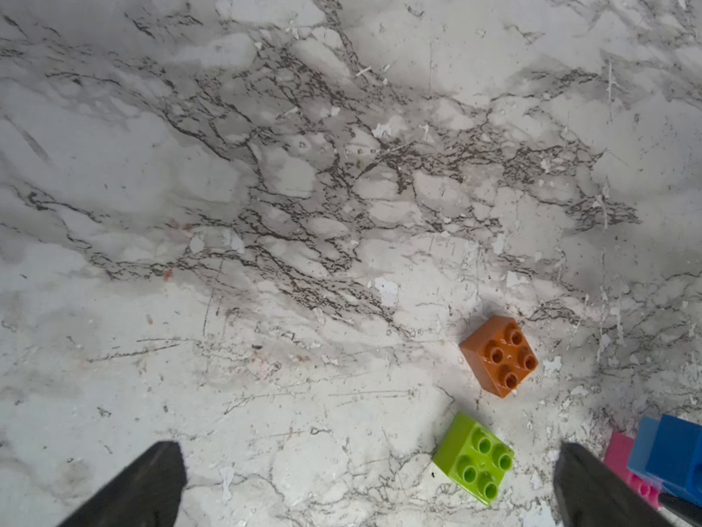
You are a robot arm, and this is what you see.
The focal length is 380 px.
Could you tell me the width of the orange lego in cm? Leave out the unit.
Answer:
3.5
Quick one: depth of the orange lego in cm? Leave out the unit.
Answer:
21.8
